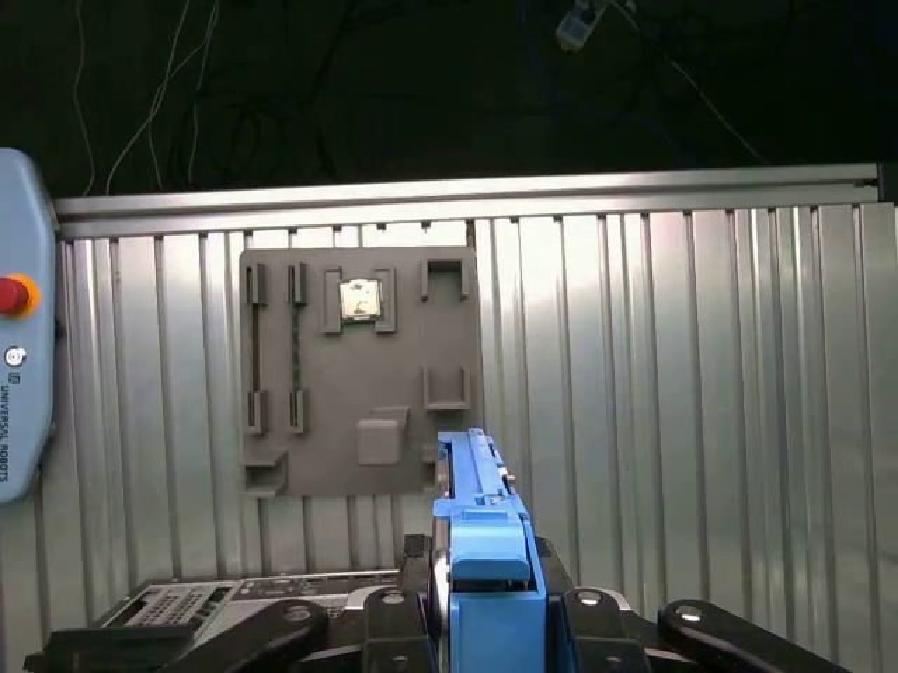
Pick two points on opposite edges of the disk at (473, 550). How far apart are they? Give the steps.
Actual span ≈ 2.5 cm
Edge pixels: (432, 550), (538, 550)
Span in pixels = 538 - 432 = 106 px
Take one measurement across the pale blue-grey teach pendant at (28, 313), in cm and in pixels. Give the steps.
Actual span ≈ 27.8 cm
Edge pixels: (28, 157), (28, 490)
Span in pixels = 490 - 157 = 333 px
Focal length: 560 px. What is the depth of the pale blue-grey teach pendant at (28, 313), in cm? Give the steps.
Depth = focal length · actual span / span in pixels = 560 · 27.8 / 333 = 46.8 cm
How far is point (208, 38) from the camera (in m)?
1.297
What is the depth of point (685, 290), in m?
0.505
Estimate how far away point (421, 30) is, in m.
1.295
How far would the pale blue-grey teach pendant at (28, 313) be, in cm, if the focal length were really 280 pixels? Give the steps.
Depth = focal length · actual span / span in pixels = 280 · 27.8 / 333 = 23.4 cm
